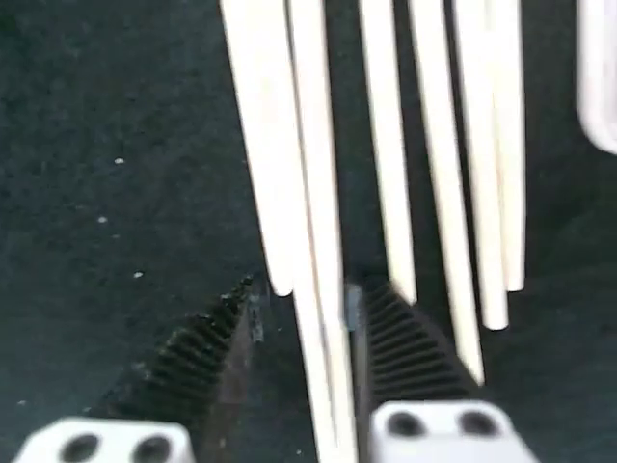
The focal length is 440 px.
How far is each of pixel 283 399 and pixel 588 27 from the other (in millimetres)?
126

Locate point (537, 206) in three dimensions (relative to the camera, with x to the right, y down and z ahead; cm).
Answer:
(6.0, -0.5, 11.3)

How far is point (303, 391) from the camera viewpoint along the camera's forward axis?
0.447 ft

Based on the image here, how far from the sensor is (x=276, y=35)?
9.2 cm

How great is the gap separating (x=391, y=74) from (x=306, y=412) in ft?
0.343

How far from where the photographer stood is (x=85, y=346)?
0.406 ft

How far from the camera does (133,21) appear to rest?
0.090 meters

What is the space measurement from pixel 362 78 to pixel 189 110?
1.56 inches

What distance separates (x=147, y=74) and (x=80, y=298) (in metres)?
0.062

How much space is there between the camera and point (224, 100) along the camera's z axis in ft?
0.323

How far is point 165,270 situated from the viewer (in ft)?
0.379

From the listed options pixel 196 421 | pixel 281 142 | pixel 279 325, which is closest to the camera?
pixel 196 421

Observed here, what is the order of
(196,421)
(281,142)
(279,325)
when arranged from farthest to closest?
(279,325), (281,142), (196,421)

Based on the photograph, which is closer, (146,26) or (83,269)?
(146,26)

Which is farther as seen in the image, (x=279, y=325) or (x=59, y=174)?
(x=279, y=325)

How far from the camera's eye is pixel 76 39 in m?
0.090

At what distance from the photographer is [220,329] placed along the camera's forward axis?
10.3 cm

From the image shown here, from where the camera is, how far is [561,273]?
4.81 inches

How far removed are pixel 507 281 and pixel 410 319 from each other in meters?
0.036

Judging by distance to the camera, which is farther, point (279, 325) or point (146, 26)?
point (279, 325)

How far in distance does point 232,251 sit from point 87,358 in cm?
5.5

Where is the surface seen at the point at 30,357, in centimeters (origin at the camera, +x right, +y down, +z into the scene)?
(-7.7, 3.7, 12.4)

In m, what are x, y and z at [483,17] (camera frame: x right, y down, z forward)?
(0.038, -0.044, 0.093)
